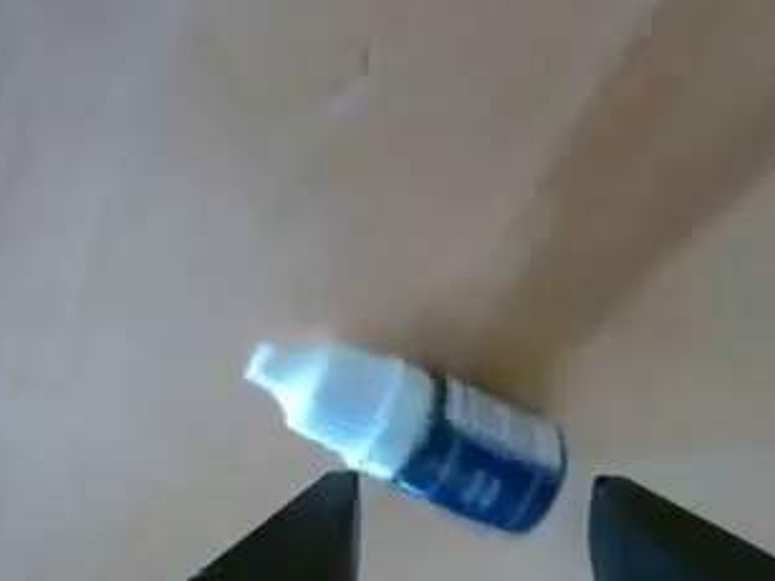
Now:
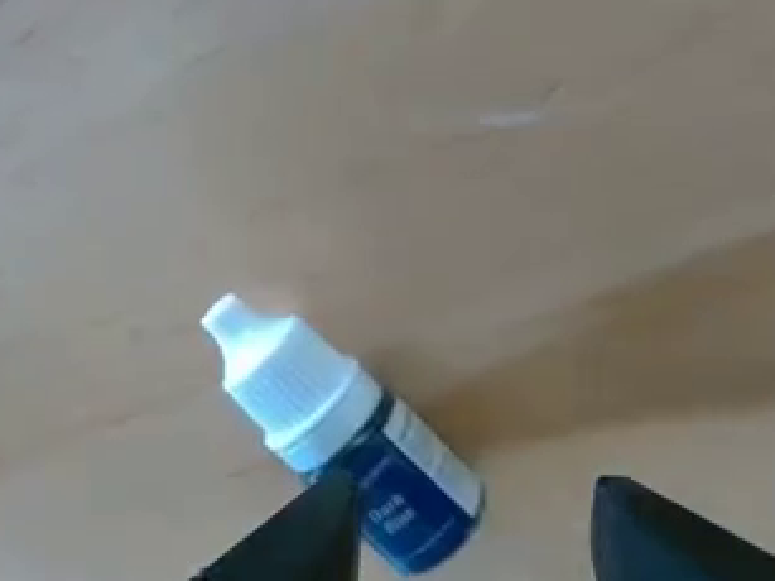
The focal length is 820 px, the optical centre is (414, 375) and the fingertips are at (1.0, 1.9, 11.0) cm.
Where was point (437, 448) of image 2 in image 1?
[502, 413]
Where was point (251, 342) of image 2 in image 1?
[297, 383]
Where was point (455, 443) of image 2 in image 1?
[518, 395]
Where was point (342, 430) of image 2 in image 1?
[406, 434]
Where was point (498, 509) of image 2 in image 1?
[580, 444]
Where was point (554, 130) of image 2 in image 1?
[390, 82]
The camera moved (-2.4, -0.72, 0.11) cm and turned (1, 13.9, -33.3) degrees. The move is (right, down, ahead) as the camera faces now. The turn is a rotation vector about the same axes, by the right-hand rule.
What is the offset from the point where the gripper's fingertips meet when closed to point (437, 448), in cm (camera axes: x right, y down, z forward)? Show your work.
In image 1: (502, 413)
Lens distortion: small
Corrected for the turn = (502, 413) rotated by (-1, -13.9, 33.3) degrees = (273, 413)
Disparity in x = 273 - 437 = -164 px
Pixels from centre = 273 - 414 = -141 px
Depth = (focal length * move right - pixels from centre * move ahead) / disparity = (820 * (-2.4) - (-141) * 0.11) / (-164) = (-1968 - (-15.51)) / (-164) = -1952.49 / (-164) = 11.9 cm
Right of the camera = (x - centre x) * depth / focal length = (437 - 414) * 11.9 / 820 = 0.3 cm
Down from the camera = (y - centre y) * depth / focal length = (448 - 375) * 11.9 / 820 = 1.1 cm
From the fingertips = (right, down, depth) - fingertips = (0.3, 1.1, 11.9) - (1.0, 1.9, 11.0) = (-0.7, -0.8, 0.9) cm
Between the fingers? maybe
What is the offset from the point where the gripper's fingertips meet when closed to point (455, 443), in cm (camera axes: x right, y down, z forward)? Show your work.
In image 1: (518, 395)
Lens distortion: small
Corrected for the turn = (518, 395) rotated by (-1, -13.9, 33.3) degrees = (297, 406)
Disparity in x = 297 - 455 = -158 px
Pixels from centre = 297 - 414 = -117 px
Depth = (focal length * move right - pixels from centre * move ahead) / disparity = (820 * (-2.4) - (-117) * 0.11) / (-158) = (-1968 - (-12.87)) / (-158) = -1955.13 / (-158) = 12.4 cm
Right of the camera = (x - centre x) * depth / focal length = (455 - 414) * 12.4 / 820 = 0.6 cm
Down from the camera = (y - centre y) * depth / focal length = (443 - 375) * 12.4 / 820 = 1.0 cm
From the fingertips = (right, down, depth) - fingertips = (0.6, 1.0, 12.4) - (1.0, 1.9, 11.0) = (-0.4, -0.9, 1.4) cm
Between the fingers? no
